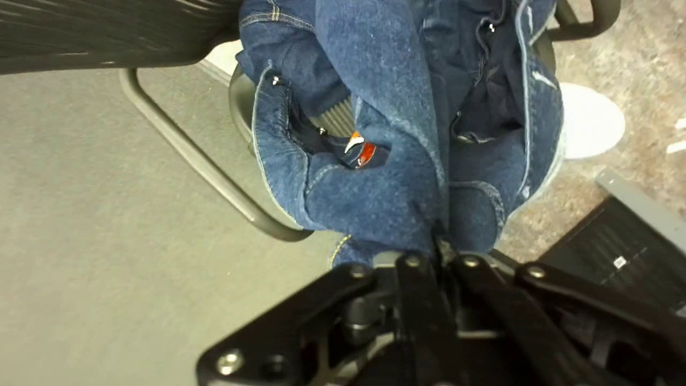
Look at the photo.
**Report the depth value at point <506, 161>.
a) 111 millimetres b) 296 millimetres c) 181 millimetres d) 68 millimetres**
c)

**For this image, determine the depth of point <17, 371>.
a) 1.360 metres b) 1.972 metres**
b)

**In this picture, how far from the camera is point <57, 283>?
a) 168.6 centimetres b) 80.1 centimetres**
a)

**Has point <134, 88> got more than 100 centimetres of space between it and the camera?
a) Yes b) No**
b)

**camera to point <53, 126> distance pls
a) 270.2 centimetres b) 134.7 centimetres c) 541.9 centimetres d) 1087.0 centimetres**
b)

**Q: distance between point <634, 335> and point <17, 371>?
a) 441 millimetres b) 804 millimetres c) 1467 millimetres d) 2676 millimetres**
d)

